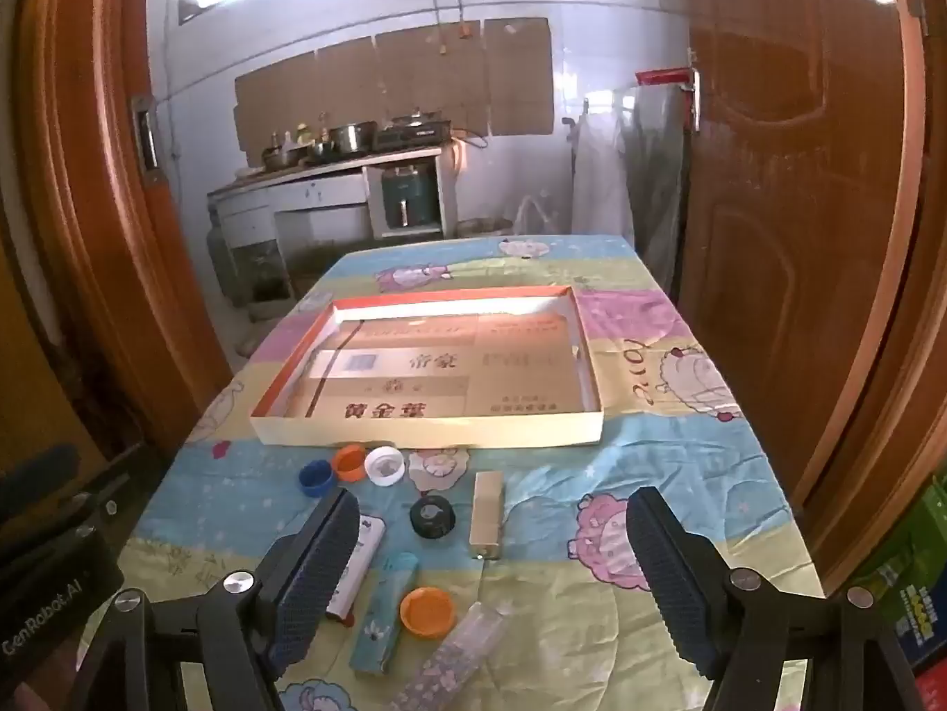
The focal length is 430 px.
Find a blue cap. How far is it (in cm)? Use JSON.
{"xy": [316, 478], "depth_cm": 30.6}
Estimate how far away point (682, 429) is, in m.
0.333
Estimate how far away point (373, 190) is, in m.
1.696
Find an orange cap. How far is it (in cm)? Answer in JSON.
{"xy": [428, 607], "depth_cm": 21.8}
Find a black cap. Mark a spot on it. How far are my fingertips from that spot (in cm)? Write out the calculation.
Where the fingertips would meet: pixel (500, 497), depth ≈ 12.9 cm
Black cap: pixel (432, 516), depth ≈ 26.9 cm
Ahead = object depth − fingertip depth = 26.9 − 12.9 = 14.0 cm
Right of the fingertips ≈ -4.3 cm
Down from the fingertips ≈ 5.3 cm
Straight-line distance = √(ahead² + right² + down²) = √(14.0² + (-4.3)² + 5.3²) = 15.6 cm
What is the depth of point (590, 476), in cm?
29.6
